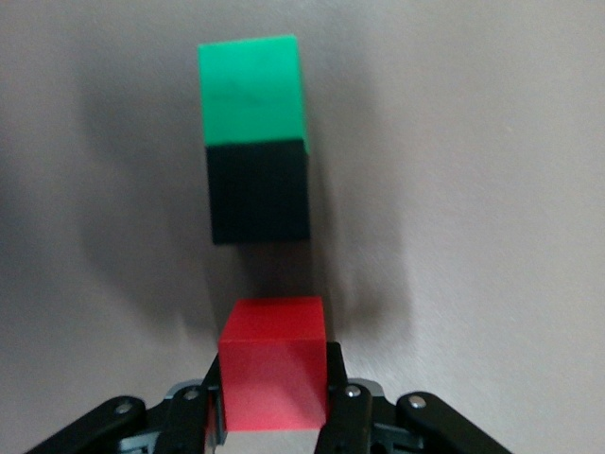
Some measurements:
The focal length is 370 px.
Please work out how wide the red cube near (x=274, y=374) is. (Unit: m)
0.035 metres
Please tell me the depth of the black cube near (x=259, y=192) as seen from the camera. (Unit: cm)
12.6 centimetres
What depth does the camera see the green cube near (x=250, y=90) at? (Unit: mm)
125 millimetres
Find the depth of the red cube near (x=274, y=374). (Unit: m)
0.120 metres
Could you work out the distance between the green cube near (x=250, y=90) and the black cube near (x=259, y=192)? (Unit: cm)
3.5 centimetres
